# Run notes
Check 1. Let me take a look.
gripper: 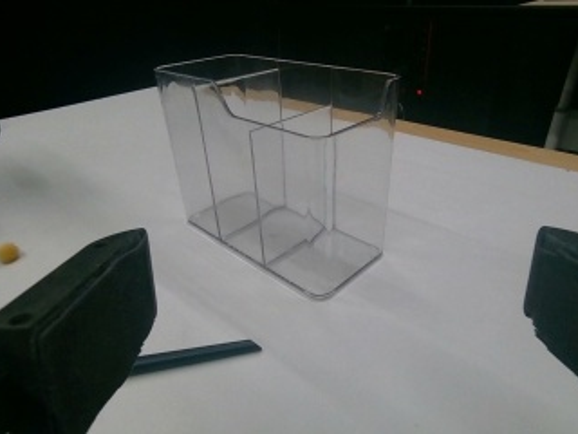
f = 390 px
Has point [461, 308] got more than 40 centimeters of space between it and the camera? no
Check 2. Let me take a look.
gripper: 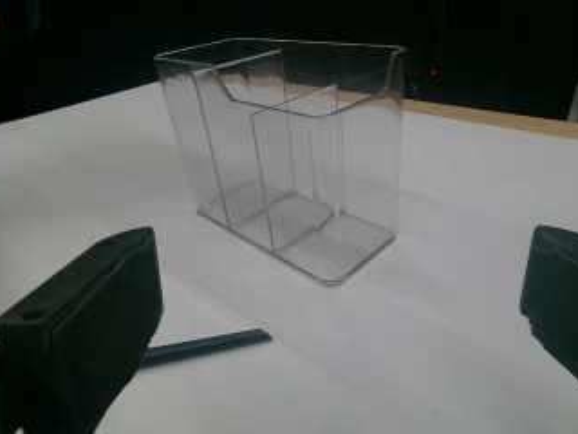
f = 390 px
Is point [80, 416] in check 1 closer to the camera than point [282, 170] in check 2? yes
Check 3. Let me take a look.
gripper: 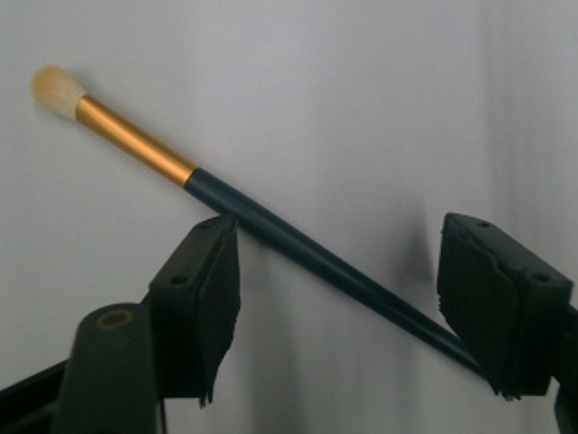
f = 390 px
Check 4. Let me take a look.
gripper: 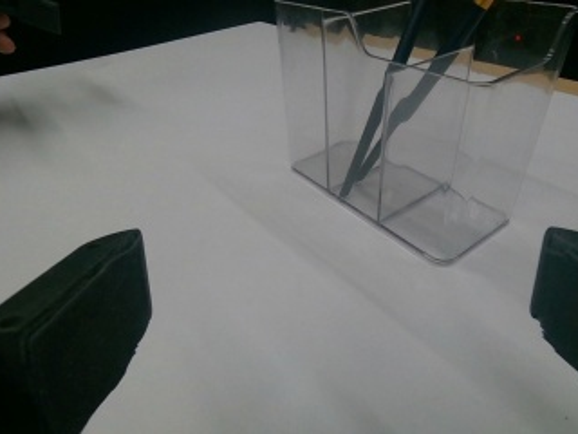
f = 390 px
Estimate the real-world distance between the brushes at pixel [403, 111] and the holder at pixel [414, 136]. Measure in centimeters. 1.1
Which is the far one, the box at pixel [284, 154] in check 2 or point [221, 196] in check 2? point [221, 196] in check 2
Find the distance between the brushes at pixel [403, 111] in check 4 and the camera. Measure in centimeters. 16.0
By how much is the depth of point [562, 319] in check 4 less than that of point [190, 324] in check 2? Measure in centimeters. 10.9
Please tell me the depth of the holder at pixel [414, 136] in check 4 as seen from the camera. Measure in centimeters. 16.1
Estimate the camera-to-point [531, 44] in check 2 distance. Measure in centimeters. 136.9
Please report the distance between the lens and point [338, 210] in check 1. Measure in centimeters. 17.9
